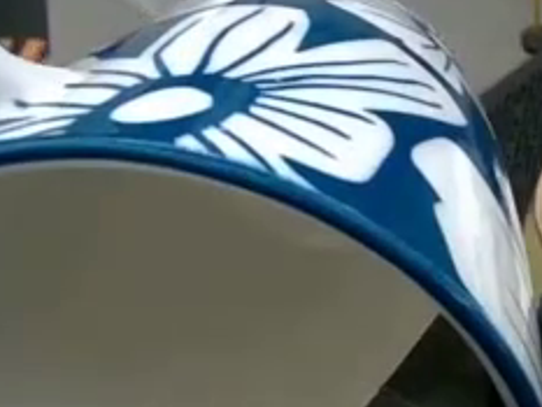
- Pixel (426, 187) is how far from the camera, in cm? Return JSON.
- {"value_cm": 8.9}
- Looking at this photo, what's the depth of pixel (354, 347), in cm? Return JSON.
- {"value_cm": 14.1}
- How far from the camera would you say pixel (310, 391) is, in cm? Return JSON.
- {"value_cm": 14.3}
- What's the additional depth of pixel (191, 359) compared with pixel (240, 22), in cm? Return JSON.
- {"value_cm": 2.3}
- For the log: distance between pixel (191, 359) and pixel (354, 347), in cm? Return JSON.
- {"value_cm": 3.0}
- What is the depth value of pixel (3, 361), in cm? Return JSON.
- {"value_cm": 13.2}
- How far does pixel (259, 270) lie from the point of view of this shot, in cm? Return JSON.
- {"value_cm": 14.4}
